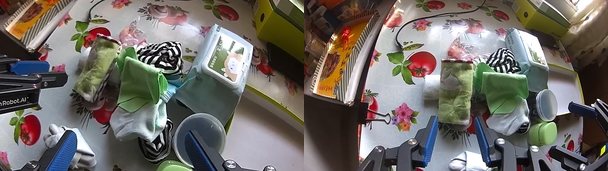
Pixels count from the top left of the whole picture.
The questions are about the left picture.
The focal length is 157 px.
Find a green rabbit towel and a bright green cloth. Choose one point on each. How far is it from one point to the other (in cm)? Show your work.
Green rabbit towel: pixel (99, 66), depth ≈ 24.3 cm
Bright green cloth: pixel (140, 87), depth ≈ 22.8 cm
Gap in the image plane ≈ 7.0 cm
Depth gap = 24.3 − 22.8 = 1.5 cm
Distance = √(gap in the image plane² + depth gap²) = √(7.0² + 1.5²) = 7.2 cm
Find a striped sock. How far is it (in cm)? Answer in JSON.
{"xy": [160, 55], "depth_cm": 22.5}
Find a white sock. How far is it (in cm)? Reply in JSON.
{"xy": [140, 120], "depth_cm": 20.1}
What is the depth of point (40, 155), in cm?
25.5
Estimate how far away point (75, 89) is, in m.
0.265
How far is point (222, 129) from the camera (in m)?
0.171
